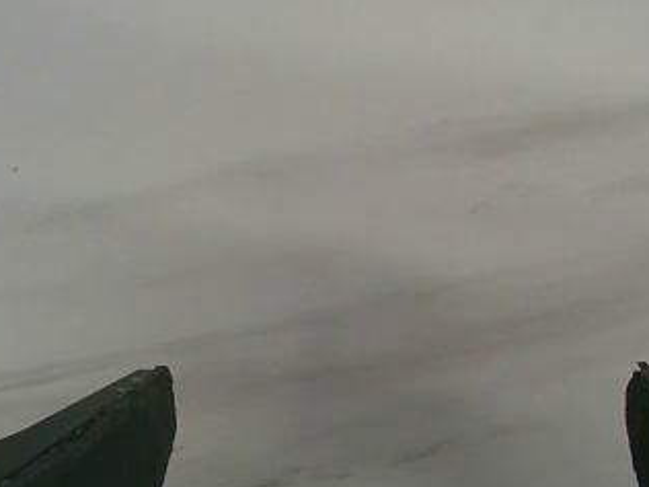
### Give me the range from the camera to the point at (81, 274).
a) 54mm b) 118mm c) 258mm
c) 258mm

### The point at (44, 327) is how far from the camera?
a) 249mm b) 132mm
a) 249mm

### The point at (350, 438) is how far from the point at (364, 434)?
4mm

### So how far away from us is the point at (101, 122) in this picture?
a) 294mm b) 613mm
a) 294mm

### Which lies at the greater depth: the point at (434, 68) or the point at (364, 434)?
a) the point at (364, 434) b) the point at (434, 68)
b) the point at (434, 68)

### What's the camera's distance to the point at (350, 438)?
a) 438mm b) 215mm
b) 215mm

